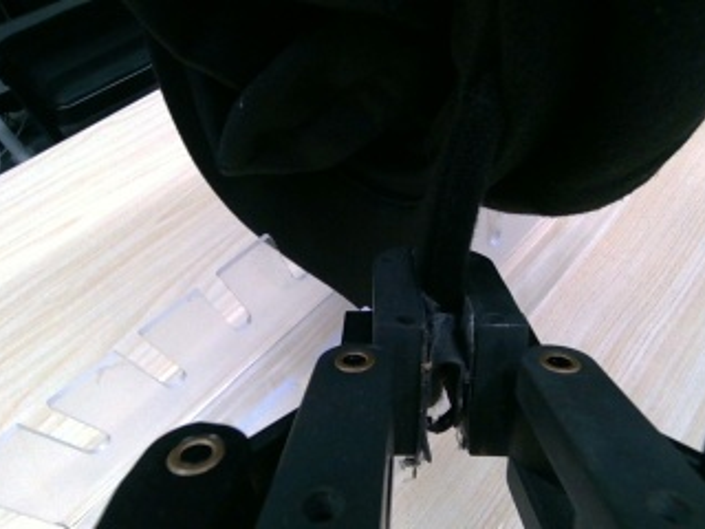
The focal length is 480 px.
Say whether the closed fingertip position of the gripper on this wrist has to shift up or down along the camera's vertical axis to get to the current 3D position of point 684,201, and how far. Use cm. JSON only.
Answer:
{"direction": "up", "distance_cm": 4.8}

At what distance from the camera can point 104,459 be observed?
0.222 m

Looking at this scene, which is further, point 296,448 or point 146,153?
point 146,153

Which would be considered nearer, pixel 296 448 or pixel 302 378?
pixel 296 448

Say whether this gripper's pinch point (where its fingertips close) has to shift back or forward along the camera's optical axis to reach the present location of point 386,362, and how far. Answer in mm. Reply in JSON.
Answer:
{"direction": "back", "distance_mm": 40}

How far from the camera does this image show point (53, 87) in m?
1.068

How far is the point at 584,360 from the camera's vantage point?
7.2cm

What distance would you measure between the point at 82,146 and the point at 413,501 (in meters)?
0.412

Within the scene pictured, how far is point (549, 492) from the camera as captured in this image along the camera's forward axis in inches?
2.80

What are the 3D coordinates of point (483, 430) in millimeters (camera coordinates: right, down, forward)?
(23, 30, 83)

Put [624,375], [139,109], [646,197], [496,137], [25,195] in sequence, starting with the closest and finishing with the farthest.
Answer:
[496,137], [624,375], [646,197], [25,195], [139,109]

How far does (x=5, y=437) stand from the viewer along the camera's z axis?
0.588ft

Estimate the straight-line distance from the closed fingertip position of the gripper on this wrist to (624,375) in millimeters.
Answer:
168

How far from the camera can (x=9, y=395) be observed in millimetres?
282

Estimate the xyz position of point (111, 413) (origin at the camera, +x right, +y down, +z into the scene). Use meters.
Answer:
(-0.101, 0.063, 0.208)

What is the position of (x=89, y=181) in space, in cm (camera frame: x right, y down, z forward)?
(-21.2, -6.7, 40.5)

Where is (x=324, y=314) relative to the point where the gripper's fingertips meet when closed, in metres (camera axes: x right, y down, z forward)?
(-0.034, 0.021, 0.164)

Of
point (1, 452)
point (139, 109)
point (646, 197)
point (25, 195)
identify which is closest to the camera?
point (1, 452)

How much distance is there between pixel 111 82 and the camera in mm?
1086

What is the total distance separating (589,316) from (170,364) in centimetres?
21.5

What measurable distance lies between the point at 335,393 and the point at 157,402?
0.605 ft

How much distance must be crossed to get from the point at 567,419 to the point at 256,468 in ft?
0.133

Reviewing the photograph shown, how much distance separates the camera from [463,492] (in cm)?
20.6

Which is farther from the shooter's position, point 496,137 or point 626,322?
point 626,322

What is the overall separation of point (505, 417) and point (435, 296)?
0.084ft

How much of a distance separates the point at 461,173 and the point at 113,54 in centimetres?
128.1

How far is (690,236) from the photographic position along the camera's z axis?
27.0 cm
